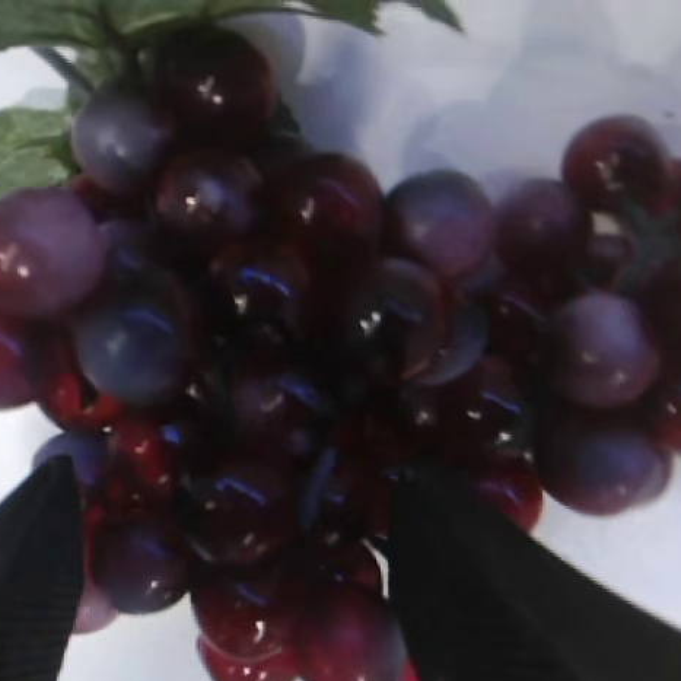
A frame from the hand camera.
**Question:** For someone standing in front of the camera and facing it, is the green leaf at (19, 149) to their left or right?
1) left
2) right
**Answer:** 2)

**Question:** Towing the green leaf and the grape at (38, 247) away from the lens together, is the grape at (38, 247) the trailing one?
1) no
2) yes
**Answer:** 2)

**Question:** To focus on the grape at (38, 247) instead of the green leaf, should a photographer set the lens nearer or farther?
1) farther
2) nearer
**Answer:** 2)

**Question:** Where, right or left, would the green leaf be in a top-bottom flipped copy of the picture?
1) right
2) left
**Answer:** 2)

